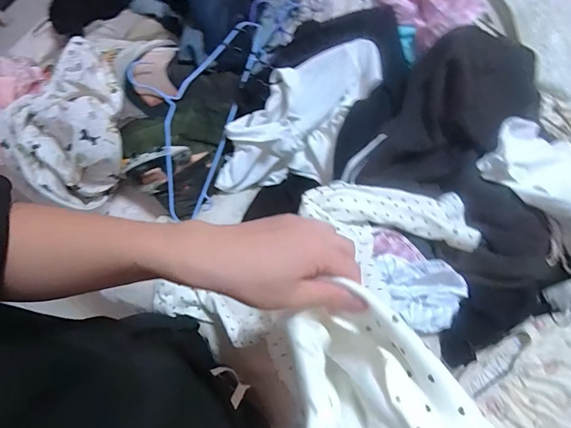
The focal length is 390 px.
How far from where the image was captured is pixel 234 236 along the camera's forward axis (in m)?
0.297

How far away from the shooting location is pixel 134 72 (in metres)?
0.741

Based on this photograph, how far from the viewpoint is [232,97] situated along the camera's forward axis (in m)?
0.800

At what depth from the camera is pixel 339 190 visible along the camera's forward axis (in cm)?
67.3

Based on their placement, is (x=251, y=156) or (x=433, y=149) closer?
(x=433, y=149)

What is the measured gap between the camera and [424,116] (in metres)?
0.692

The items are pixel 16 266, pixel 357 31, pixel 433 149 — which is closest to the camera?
pixel 16 266

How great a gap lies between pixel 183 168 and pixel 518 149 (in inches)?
24.07

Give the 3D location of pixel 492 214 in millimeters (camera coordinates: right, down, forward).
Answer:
(370, 1, 721)

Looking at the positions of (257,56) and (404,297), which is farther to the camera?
(257,56)

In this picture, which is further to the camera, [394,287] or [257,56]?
[257,56]

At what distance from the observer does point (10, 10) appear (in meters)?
1.505

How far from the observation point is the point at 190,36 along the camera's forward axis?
0.784m

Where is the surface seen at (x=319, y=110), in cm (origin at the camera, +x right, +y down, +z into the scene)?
(6.6, -20.6, 78.4)

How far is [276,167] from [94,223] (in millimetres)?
583

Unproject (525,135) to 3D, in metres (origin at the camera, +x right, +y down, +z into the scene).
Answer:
(0.415, -0.136, 0.702)

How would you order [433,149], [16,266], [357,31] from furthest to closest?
[357,31]
[433,149]
[16,266]

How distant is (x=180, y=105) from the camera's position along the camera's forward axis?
29.70 inches

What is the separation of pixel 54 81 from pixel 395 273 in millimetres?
711

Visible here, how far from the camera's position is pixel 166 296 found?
68.5 cm

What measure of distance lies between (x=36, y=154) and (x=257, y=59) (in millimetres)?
471

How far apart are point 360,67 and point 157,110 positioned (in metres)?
0.404

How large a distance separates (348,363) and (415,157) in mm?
445
